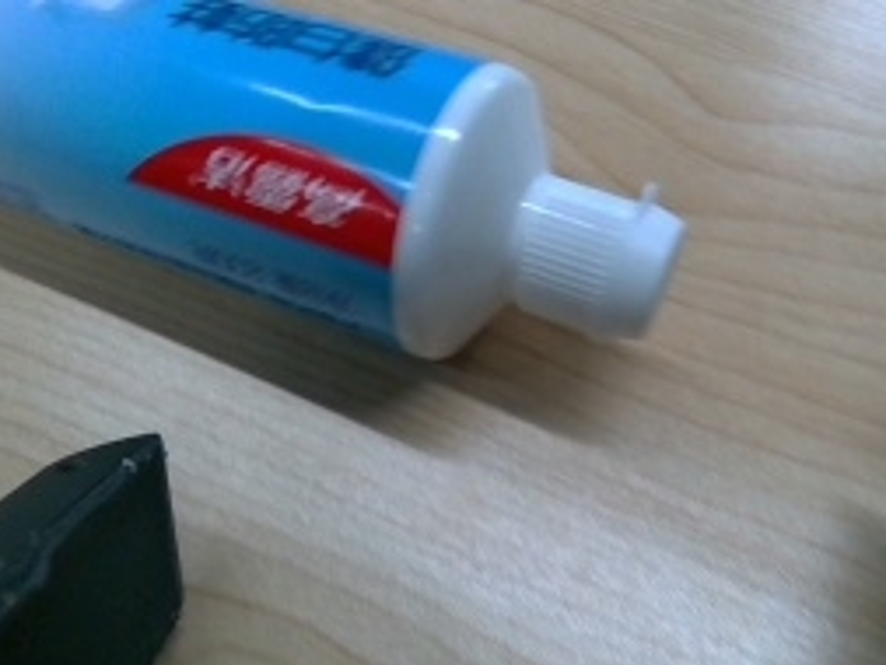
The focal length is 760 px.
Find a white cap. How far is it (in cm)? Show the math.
Position in the image: (597, 236)
Endpoints: (521, 250), (671, 266)
Apparent size = √((671 − 521)² + (266 − 250)²) = 151 px
Physical size ≈ 1.8 cm
Distance = focal length × physical size / apparent size = 760 × 1.8 / 151 = 9.1 cm
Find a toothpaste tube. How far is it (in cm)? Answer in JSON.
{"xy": [302, 152], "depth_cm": 8.6}
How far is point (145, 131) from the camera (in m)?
0.092
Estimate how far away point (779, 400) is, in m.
0.110
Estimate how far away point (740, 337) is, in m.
0.114
